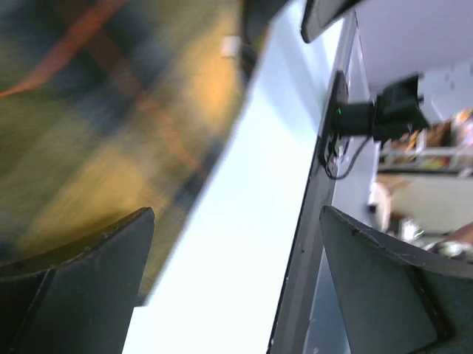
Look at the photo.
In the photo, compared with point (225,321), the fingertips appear higher.
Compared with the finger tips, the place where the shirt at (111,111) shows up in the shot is higher.
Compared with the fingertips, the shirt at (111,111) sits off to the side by 59 mm left.
